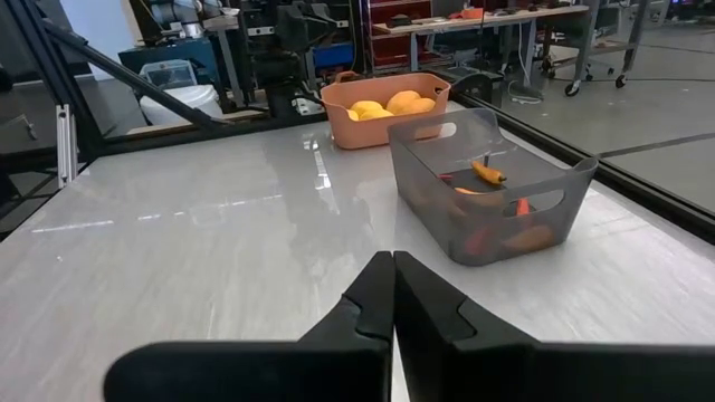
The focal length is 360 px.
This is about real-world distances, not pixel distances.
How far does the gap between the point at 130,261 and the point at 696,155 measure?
2714 millimetres

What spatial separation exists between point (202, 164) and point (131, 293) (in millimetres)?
305

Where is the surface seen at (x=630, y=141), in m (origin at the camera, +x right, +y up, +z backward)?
(1.704, 0.386, -2.248)

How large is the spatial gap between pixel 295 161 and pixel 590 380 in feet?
1.858

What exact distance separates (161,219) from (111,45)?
3686 mm

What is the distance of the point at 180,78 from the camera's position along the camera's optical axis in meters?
2.682

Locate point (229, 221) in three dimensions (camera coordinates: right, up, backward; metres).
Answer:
(-0.156, -0.023, -0.440)

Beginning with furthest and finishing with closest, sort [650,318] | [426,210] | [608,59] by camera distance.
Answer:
1. [608,59]
2. [426,210]
3. [650,318]

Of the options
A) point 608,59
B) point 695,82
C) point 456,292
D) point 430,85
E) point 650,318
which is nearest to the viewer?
point 456,292

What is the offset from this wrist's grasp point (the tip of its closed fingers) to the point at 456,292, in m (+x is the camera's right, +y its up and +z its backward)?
(0.011, -0.001, 0.030)

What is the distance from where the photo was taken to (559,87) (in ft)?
10.882

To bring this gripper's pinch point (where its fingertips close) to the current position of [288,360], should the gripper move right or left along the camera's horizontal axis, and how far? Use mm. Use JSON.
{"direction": "left", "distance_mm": 17}

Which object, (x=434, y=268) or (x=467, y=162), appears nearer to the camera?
(x=434, y=268)

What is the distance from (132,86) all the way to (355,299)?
28.83 inches

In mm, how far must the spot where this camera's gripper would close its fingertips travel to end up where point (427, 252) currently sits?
256

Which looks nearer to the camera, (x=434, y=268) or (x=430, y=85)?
(x=434, y=268)

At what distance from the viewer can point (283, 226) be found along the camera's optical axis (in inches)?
16.59

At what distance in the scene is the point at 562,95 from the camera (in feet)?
10.231

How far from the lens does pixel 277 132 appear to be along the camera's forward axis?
28.07 inches

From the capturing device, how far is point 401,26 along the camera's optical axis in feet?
8.844

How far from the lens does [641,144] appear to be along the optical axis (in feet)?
7.178

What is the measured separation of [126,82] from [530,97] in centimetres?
323.7

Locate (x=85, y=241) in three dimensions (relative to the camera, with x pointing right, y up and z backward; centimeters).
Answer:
(-32.4, -4.6, -42.8)

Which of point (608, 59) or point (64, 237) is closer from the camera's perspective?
point (64, 237)

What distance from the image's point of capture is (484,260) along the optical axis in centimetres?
32.8

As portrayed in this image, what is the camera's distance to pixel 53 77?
605 mm

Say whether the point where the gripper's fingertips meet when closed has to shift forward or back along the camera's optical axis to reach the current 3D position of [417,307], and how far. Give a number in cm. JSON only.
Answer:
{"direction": "back", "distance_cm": 3.3}
